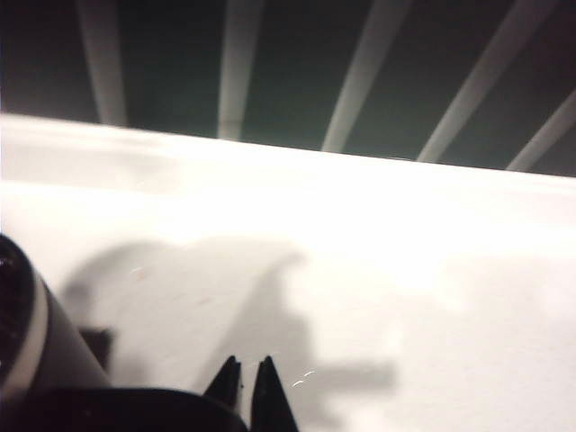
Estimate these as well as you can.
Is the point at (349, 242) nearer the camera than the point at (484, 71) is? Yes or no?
no

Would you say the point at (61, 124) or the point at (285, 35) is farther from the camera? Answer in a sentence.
The point at (61, 124) is the more distant one.

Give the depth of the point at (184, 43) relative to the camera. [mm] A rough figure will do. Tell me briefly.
Somewhere near 230 mm.

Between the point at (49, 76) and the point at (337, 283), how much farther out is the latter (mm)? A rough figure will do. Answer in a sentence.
It's 66 mm farther away.

